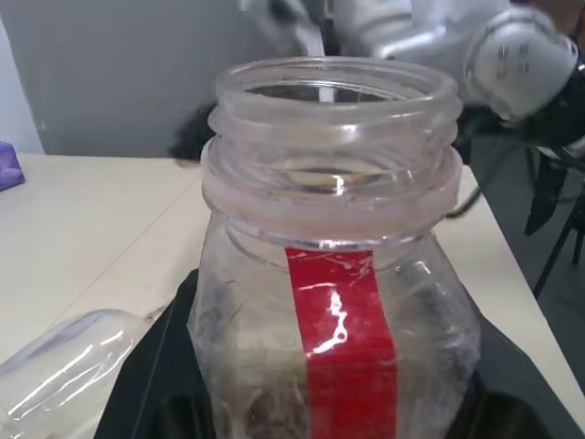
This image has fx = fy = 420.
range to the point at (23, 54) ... 83.2cm.
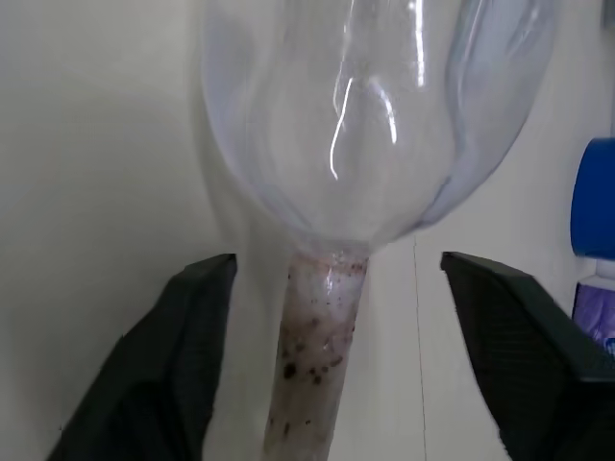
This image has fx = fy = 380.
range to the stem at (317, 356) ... 9.0cm.
